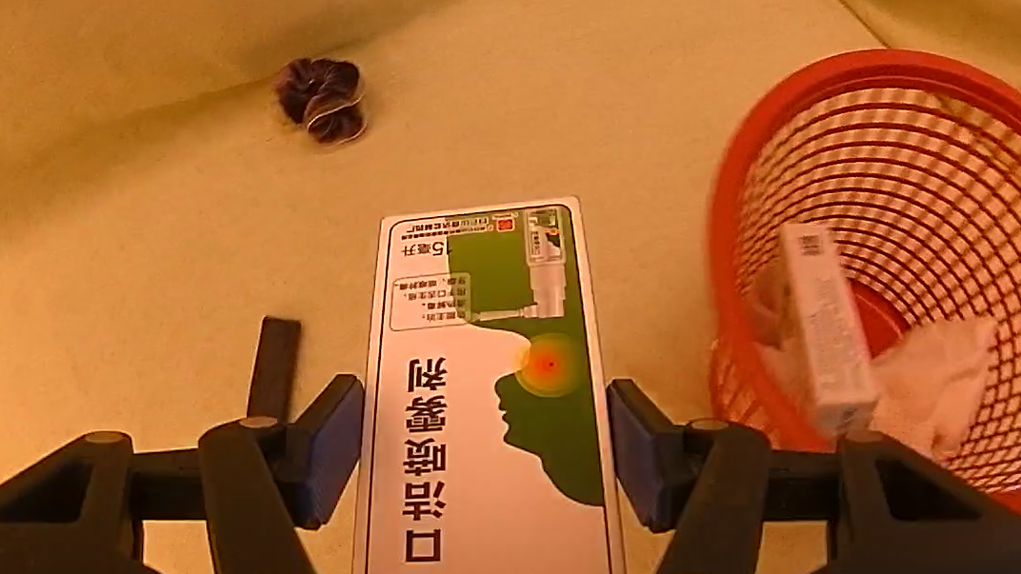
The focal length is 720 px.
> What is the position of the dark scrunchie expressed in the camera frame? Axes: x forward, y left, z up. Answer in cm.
(42.2, 9.9, 7.2)
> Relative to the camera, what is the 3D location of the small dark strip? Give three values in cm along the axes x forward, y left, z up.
(36.2, 11.3, -7.8)
